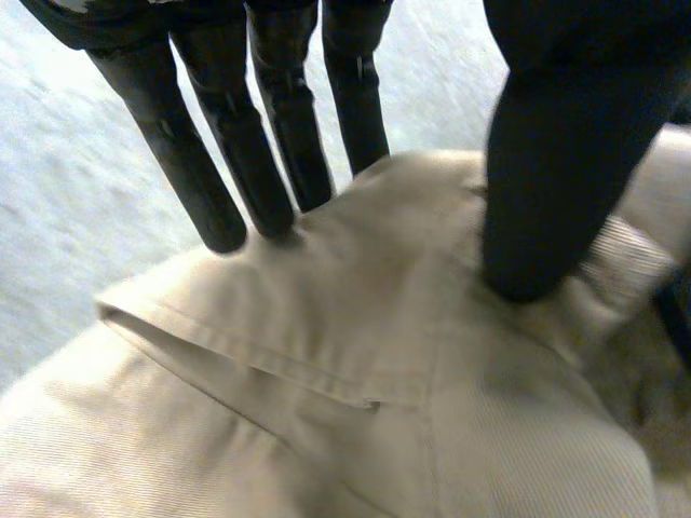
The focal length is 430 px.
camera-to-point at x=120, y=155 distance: 631 millimeters
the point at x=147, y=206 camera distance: 633 millimeters
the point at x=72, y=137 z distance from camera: 602 millimeters
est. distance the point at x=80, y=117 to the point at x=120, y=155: 74 millimeters
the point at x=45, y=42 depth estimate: 607 millimeters
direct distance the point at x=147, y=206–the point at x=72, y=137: 137 millimeters
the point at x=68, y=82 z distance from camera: 615 millimeters
